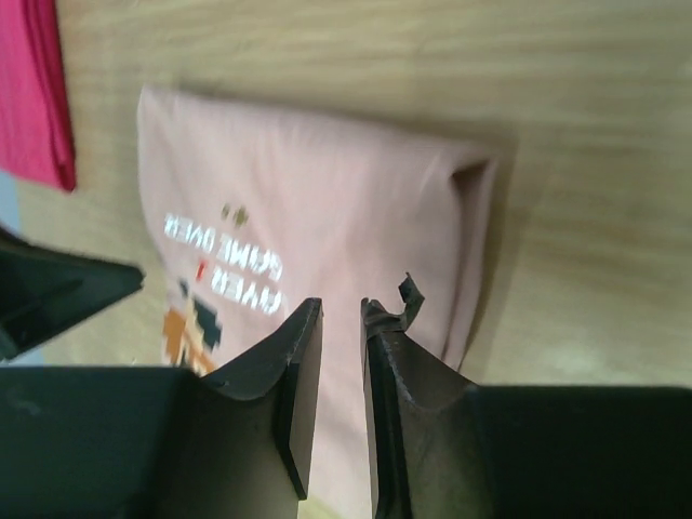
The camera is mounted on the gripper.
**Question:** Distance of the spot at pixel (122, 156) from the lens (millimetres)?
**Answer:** 373

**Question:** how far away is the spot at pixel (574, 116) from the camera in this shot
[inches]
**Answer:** 5.9

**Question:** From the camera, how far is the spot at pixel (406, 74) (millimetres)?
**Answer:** 189

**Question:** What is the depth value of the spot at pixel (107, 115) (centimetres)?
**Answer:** 37.8

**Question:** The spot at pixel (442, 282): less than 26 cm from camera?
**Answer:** Yes.

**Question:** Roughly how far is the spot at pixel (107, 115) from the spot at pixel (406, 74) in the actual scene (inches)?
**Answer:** 12.2

